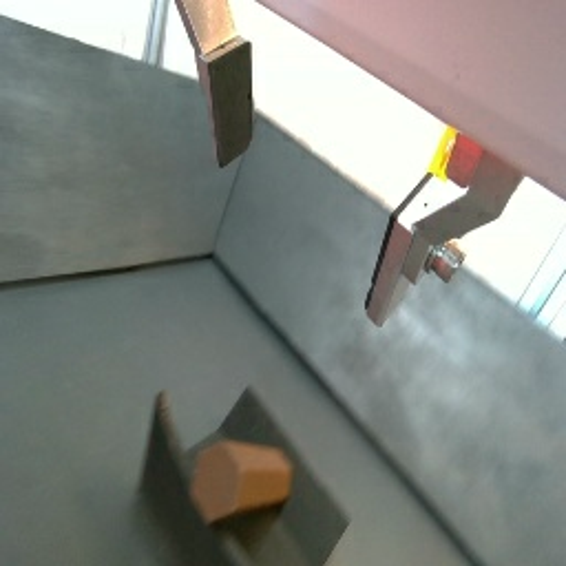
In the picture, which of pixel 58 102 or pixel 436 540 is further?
pixel 58 102

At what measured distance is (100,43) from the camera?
2.908 feet

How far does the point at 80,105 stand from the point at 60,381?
0.244m

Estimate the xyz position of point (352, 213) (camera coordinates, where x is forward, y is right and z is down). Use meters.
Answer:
(0.491, 0.108, -0.077)

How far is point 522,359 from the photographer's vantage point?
375mm

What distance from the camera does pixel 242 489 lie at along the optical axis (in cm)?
19.4

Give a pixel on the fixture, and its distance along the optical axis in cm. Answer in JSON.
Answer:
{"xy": [171, 463], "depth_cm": 22.0}

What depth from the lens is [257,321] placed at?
1.507 feet

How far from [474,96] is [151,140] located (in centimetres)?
45.8

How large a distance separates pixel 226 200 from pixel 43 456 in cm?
36.7

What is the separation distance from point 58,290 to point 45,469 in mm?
165

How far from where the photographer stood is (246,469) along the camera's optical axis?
0.199 m

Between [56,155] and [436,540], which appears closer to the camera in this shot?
[436,540]

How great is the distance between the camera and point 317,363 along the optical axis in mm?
421

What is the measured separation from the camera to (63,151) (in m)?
0.377

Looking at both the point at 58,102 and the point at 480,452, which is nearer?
the point at 480,452

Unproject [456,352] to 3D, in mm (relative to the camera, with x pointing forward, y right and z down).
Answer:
(392, 205, 57)

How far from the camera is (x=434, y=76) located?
6.7 centimetres
